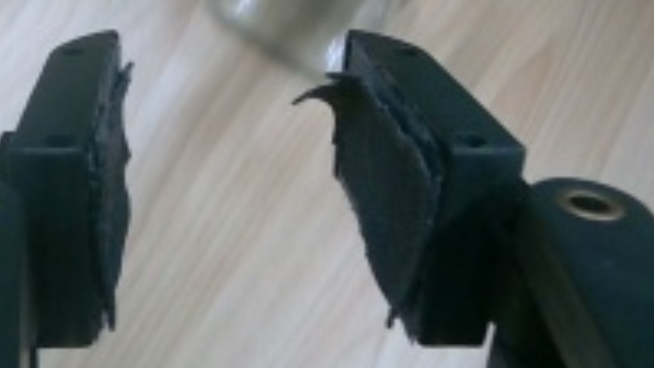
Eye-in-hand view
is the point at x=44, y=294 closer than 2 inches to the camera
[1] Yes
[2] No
[2]
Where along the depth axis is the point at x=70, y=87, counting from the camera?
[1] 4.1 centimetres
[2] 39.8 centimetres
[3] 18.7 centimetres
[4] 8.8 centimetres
[4]
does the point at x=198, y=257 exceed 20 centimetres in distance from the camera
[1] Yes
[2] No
[1]
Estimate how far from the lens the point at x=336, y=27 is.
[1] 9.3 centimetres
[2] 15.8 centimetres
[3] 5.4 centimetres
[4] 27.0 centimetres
[4]
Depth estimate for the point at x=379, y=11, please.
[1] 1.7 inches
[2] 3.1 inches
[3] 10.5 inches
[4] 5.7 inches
[3]
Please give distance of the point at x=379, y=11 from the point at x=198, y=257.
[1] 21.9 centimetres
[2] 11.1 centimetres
[2]
